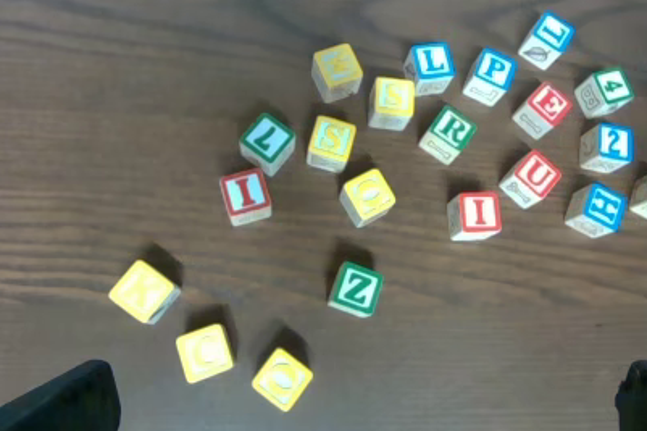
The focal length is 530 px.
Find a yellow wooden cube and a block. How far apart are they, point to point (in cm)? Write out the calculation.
Yellow wooden cube: at (204, 351), depth ≈ 33.5 cm
Block: at (283, 378), depth ≈ 33.9 cm
Offset in the image plane ≈ 5.3 cm
Depth offset = 33.9 - 33.5 = 0.4 cm
Total distance = √(offset in the image plane² + depth offset²) = √(5.3² + 0.4²) = 5.3 cm
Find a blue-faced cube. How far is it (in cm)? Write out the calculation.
Pixel: (429, 70)
Edge pixels: (425, 43), (432, 94)
Span in pixels = √((432 - 425)² + (94 - 43)²) = 51 px
Physical span ≈ 4.0 cm
Distance = focal length × physical span / span in pixels = 530 × 4.0 / 51 = 41.6 cm
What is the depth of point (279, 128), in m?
0.381
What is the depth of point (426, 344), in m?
0.390
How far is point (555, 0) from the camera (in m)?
0.489
